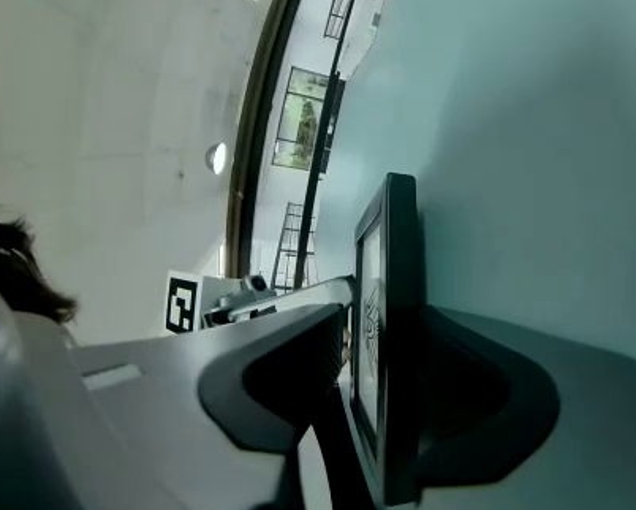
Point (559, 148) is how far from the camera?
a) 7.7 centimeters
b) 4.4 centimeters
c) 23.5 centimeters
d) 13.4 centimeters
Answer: b
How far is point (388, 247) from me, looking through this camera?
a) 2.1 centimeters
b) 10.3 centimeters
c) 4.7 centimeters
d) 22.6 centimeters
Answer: b
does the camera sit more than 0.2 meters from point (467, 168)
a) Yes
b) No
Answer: b
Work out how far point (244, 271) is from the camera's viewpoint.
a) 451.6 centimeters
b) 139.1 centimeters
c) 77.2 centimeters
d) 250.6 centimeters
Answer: c
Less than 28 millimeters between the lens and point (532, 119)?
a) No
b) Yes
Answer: a
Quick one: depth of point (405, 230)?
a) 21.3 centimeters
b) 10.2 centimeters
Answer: b
